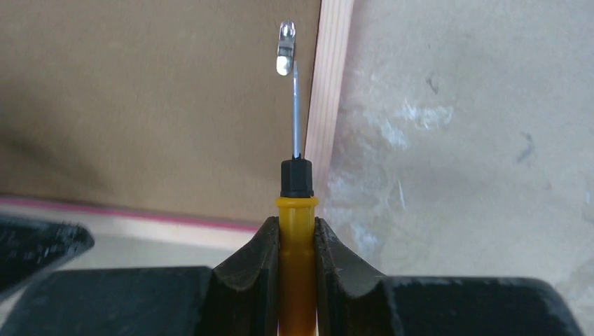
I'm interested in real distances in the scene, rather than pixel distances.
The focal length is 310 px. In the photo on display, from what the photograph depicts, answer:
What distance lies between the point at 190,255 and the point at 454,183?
0.594ft

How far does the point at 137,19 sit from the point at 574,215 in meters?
0.276

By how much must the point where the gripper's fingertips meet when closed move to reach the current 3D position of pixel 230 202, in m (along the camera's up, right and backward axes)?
(0.008, -0.041, -0.034)

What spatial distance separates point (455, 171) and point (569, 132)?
64 mm

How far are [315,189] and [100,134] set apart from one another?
0.125 meters

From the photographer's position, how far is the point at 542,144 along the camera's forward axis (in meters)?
0.174

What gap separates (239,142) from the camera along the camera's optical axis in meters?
0.168

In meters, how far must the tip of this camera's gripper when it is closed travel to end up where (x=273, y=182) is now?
0.038

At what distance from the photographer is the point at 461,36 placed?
0.503ft

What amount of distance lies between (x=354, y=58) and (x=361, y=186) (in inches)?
2.94

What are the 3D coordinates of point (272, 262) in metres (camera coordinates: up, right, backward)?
(-0.026, -0.009, -0.089)

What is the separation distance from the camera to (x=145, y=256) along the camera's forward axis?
0.215 metres

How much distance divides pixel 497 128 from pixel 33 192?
0.280m

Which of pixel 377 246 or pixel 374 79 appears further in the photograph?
pixel 377 246

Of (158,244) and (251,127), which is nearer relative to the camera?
(251,127)

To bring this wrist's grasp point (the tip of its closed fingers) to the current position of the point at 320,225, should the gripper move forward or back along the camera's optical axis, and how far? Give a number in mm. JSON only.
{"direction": "back", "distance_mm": 21}

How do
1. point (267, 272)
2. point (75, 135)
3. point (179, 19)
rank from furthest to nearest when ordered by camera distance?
point (75, 135) → point (179, 19) → point (267, 272)

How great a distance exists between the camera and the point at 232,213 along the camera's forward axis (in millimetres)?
185

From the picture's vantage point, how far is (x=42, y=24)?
0.488 ft

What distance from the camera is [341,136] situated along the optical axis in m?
0.176

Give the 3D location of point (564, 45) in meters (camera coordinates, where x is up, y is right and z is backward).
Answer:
(0.065, 0.133, -0.153)

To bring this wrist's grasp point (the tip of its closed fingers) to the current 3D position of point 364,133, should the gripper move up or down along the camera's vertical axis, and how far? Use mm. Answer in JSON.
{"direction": "up", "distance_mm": 48}

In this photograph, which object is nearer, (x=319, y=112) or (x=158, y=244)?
(x=319, y=112)

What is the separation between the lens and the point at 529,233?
0.645 feet

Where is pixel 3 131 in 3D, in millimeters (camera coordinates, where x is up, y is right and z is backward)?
(23, -170, -171)

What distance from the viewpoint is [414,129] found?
17.3 centimetres

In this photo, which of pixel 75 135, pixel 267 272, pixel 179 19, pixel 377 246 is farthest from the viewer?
pixel 377 246
